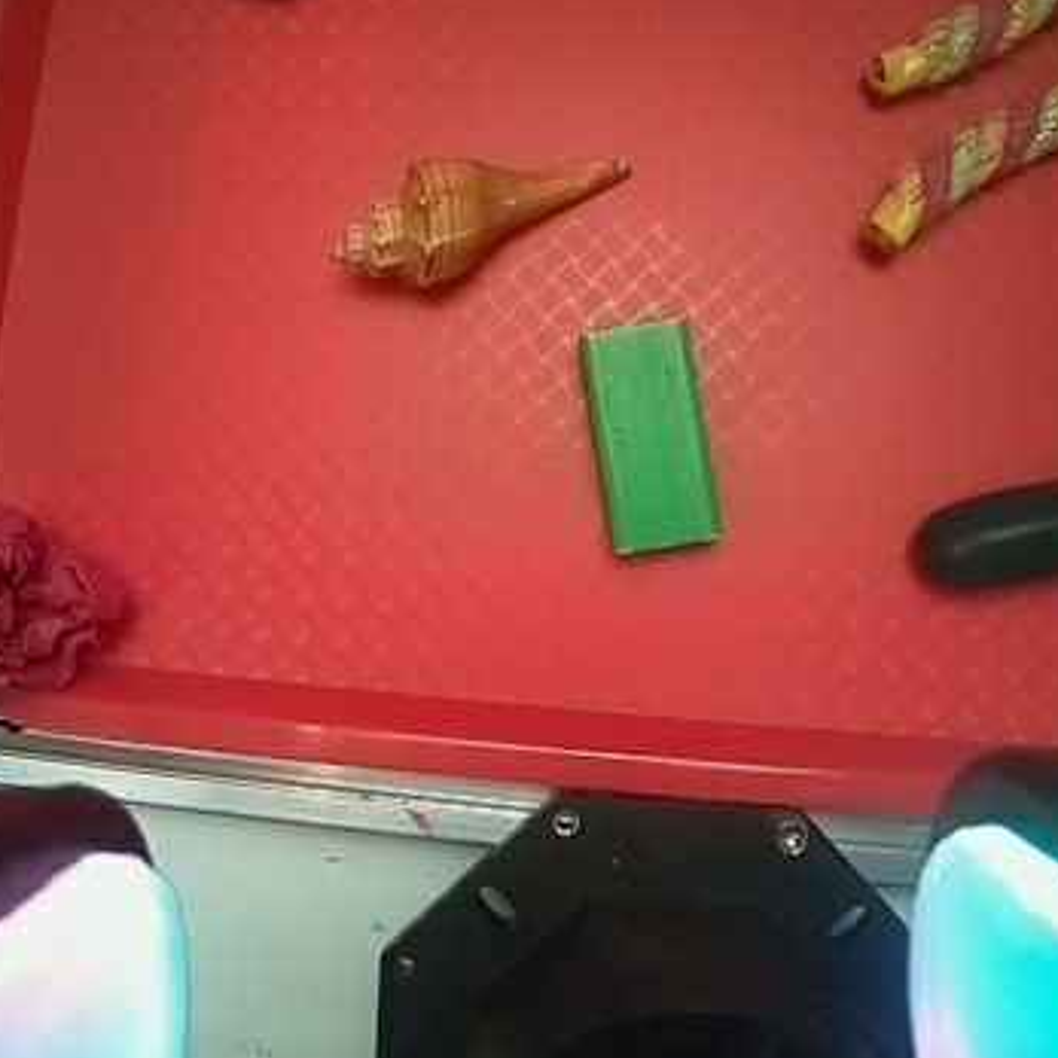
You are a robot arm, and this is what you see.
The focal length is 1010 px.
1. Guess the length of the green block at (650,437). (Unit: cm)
6.2 cm.
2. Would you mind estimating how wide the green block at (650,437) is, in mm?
30 mm.
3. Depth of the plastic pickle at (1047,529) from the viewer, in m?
0.265 m.
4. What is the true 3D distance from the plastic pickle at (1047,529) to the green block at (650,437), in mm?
109 mm.
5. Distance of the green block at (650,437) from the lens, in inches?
10.8 in.
